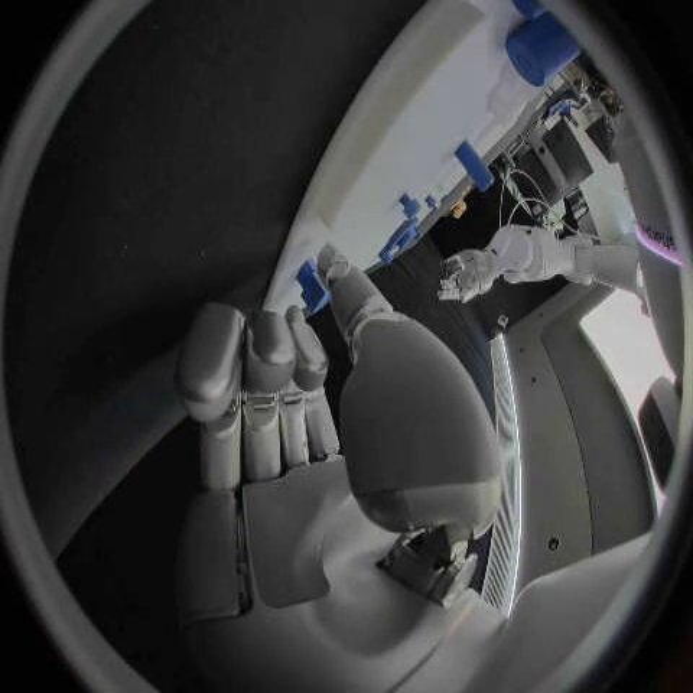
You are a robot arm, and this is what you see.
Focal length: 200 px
Can you see whether the small blue peg at column 311, row 285 or the point at column 233, row 513 is farther from the camera? the small blue peg at column 311, row 285
How much depth separates the point at column 277, row 270 from the point at column 340, row 240, in cm? about 2.4 cm
Which is closer to where the photo was taken from, the point at column 279, row 169 or the point at column 194, row 182? the point at column 194, row 182
Tell me the distance between the camera and the point at column 416, row 146. I need it in cm. about 8.0 cm
Say whether the point at column 289, row 176 is located less than 13 cm from the camera that shot this. yes
What is the direct line distance between the point at column 277, row 270 and the small blue peg at column 311, row 285, in cm? about 2.5 cm
